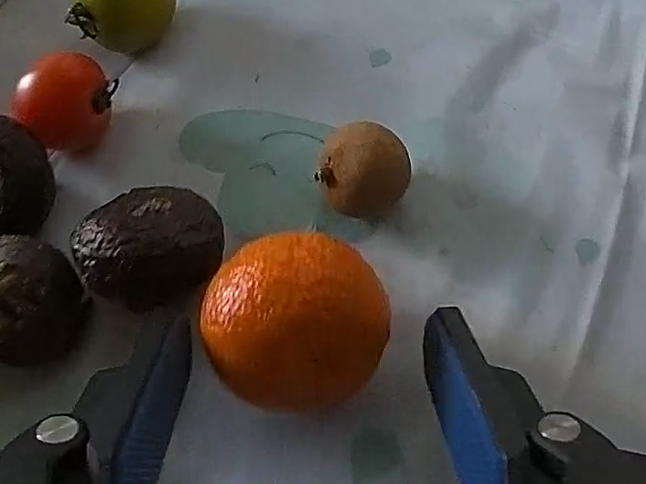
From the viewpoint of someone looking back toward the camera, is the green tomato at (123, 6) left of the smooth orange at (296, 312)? no
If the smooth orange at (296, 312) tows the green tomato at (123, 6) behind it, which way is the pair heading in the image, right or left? right
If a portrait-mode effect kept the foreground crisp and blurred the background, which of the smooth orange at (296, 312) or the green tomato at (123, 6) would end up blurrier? the green tomato
